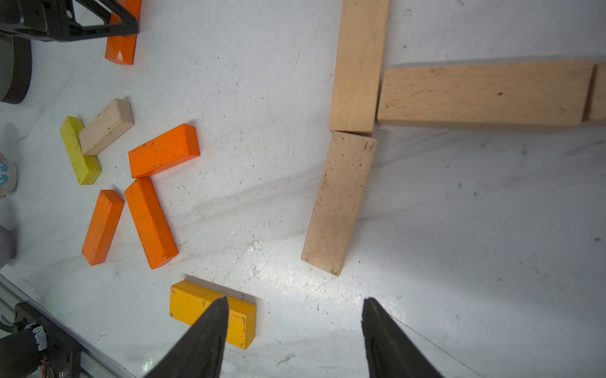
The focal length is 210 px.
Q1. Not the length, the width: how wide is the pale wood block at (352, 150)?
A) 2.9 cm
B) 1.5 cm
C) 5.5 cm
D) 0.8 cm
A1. A)

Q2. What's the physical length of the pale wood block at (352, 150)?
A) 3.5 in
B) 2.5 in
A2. A)

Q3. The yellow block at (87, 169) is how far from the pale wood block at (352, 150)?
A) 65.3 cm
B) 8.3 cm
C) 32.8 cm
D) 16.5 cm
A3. C)

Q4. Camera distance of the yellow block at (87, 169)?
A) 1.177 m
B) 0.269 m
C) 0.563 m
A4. B)

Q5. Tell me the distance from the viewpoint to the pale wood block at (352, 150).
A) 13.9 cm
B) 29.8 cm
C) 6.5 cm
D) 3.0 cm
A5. A)

